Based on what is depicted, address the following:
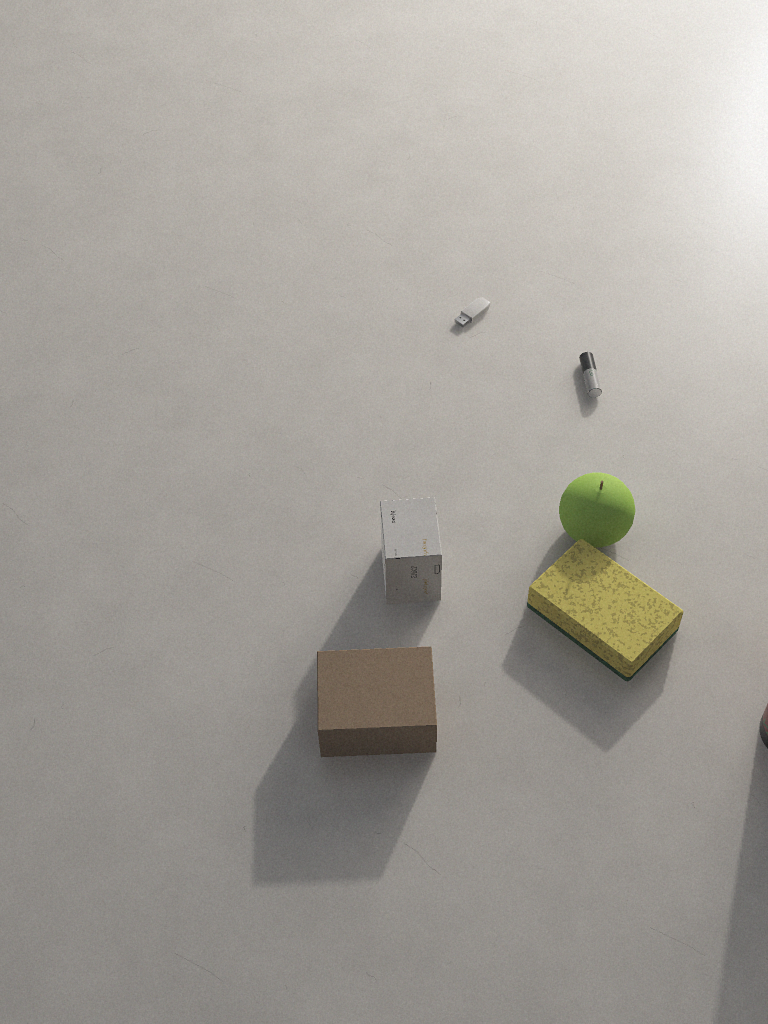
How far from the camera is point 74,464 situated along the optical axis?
1.29 meters

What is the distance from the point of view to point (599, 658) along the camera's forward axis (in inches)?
45.23

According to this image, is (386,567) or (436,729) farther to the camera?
(386,567)

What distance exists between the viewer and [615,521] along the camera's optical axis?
1181 mm

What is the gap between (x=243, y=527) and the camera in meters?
1.25

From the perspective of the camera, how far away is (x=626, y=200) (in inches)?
59.41

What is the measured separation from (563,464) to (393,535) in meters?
0.22

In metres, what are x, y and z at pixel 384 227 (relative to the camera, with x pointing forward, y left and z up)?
(1.489, -0.001, 0.316)

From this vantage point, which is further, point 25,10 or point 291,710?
point 25,10

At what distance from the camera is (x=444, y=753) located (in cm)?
110.4

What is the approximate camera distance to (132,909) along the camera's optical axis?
1.03 metres

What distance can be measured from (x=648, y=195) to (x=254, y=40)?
557 mm

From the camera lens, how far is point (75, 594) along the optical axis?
3.951 feet

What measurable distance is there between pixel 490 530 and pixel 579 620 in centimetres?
14.0

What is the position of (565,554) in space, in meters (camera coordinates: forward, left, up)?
(1.183, -0.160, -0.038)

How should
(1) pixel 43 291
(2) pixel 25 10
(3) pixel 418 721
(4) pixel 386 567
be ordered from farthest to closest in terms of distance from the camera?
(2) pixel 25 10
(1) pixel 43 291
(4) pixel 386 567
(3) pixel 418 721

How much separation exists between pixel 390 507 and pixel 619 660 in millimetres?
235
